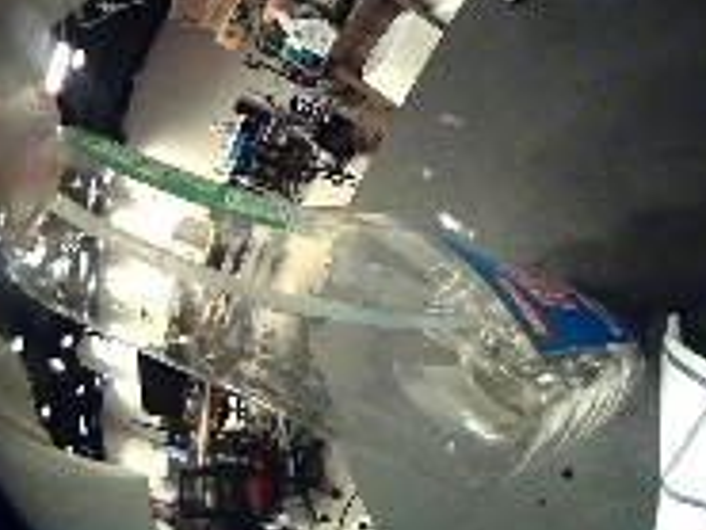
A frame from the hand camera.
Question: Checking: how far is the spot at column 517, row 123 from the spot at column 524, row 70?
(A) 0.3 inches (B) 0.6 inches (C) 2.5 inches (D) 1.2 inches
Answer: C

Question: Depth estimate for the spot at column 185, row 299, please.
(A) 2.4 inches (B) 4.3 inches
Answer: A

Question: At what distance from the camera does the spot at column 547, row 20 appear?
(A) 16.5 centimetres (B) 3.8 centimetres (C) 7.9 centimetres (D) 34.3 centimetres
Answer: A

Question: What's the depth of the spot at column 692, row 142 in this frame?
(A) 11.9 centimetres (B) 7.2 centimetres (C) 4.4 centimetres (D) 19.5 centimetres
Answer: B

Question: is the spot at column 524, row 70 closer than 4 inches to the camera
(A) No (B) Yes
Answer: A

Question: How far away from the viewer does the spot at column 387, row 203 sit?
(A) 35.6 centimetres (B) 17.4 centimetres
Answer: A

